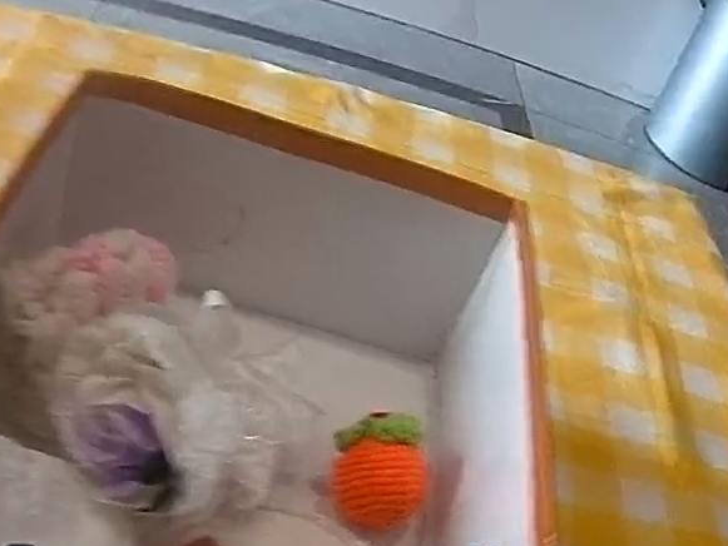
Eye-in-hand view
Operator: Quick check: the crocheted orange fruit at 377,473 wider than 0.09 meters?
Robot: No.
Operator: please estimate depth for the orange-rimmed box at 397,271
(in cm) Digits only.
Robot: 45.6
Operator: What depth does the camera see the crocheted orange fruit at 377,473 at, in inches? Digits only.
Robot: 15.4
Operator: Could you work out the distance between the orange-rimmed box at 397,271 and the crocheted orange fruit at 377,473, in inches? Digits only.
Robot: 4.4
